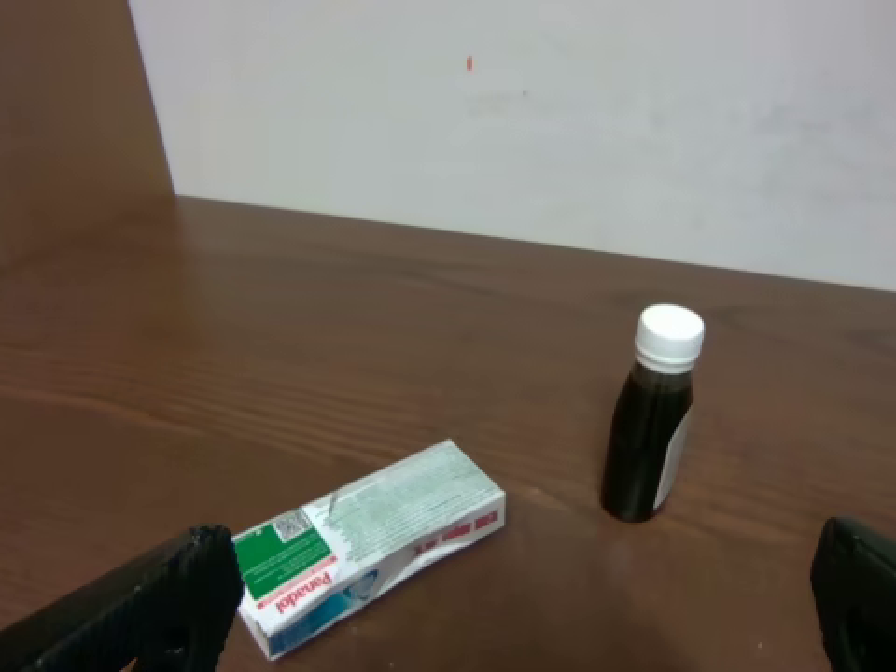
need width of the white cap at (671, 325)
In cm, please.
Looks like 2.9 cm.
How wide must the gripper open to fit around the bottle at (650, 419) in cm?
3.4 cm or so.
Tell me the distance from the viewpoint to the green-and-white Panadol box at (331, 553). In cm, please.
25.5 cm or so.
